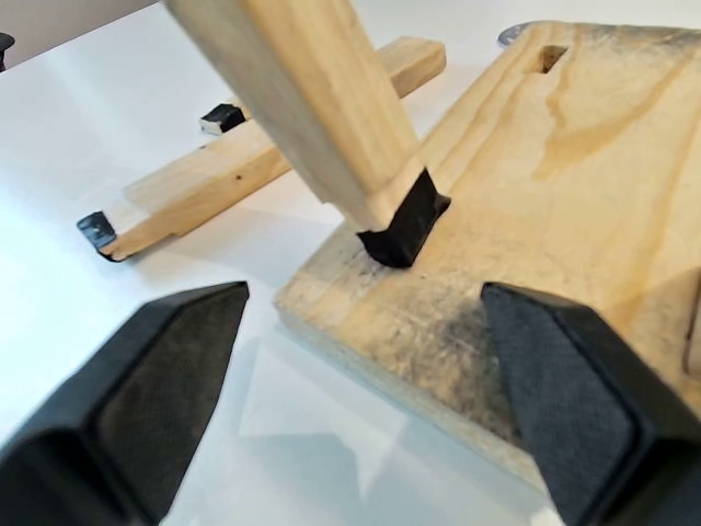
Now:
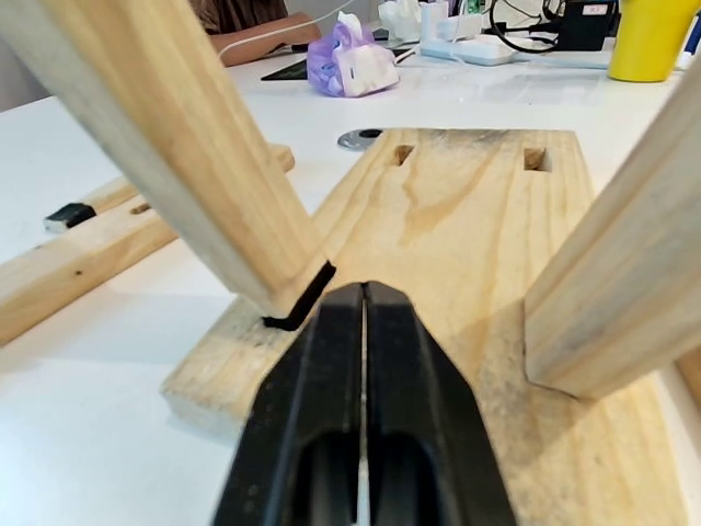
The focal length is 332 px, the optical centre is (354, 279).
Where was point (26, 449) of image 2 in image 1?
hidden
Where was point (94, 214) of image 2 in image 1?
[244, 117]
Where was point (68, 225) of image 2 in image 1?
[222, 127]
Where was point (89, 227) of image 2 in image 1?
[244, 131]
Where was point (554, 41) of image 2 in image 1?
out of view
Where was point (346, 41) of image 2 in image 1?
out of view
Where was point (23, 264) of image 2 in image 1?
[193, 164]
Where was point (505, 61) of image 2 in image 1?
out of view
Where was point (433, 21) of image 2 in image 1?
out of view
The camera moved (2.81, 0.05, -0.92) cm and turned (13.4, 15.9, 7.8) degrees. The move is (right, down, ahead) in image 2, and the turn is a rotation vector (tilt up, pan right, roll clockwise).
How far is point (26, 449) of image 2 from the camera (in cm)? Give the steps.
Same point in image 1: hidden, so can't triangulate
Depth ≈ 11.9 cm
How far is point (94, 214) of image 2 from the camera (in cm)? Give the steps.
Same point in image 1: (244, 117)
Lens distortion: small
Corrected for the turn = (244, 117) rotated by (-13.4, -15.9, -7.8) degrees = (125, 212)
Parallax in x = 125 - 94 = 31 px
Pixels from centre = 125 - 354 = -229 px
Depth = (focal length * move right - pixels from centre * move ahead) / parallax = (332 * 2.81 - (-229) * (-0.92)) / 31 = (932.92 - 210.68) / 31 = 722.24 / 31 = 23.3 cm
